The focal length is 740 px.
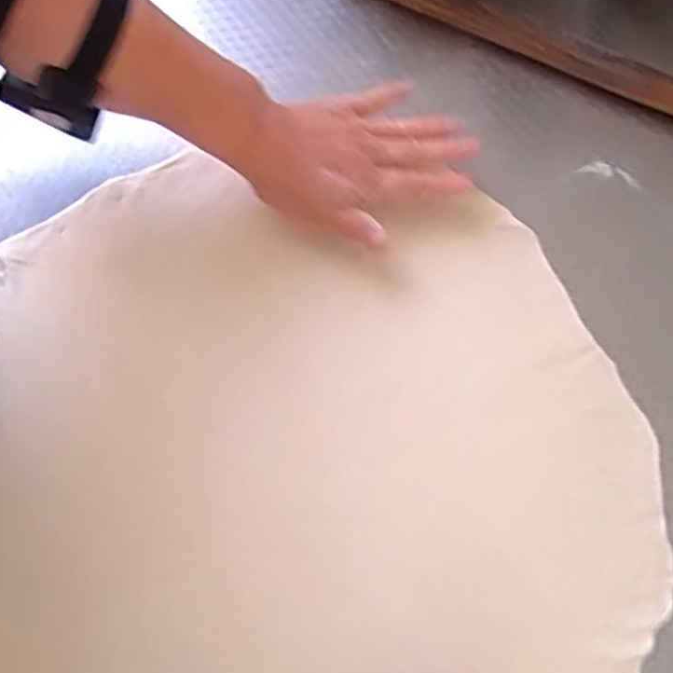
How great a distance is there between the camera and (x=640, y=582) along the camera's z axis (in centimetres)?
48.2

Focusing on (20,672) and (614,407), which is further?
(614,407)

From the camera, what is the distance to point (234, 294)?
0.51 m

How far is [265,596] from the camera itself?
49.0cm

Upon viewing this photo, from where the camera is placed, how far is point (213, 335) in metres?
0.51

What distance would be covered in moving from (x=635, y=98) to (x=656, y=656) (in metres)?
0.35

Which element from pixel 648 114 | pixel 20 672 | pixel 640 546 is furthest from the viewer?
pixel 648 114

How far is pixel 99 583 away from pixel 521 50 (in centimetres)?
46.6

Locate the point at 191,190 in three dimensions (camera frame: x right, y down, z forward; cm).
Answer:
(-10.2, -10.2, 50.4)

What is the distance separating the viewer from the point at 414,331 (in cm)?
50.5

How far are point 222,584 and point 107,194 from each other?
0.881 feet

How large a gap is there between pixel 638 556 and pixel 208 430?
0.890 ft

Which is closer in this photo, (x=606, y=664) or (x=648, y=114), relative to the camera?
(x=606, y=664)

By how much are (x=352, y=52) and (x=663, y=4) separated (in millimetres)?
229

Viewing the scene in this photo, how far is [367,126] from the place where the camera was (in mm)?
486

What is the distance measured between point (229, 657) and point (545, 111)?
422 mm

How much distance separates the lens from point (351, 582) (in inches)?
19.37

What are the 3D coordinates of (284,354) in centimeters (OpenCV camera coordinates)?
(-3.7, 1.1, 51.4)

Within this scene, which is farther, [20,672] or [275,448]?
[275,448]

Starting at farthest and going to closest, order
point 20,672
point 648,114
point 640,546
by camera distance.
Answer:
1. point 648,114
2. point 640,546
3. point 20,672

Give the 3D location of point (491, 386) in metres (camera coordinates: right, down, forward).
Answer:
(0.097, 0.030, 0.502)

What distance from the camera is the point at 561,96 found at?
1.786 feet

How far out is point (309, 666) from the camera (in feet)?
1.56
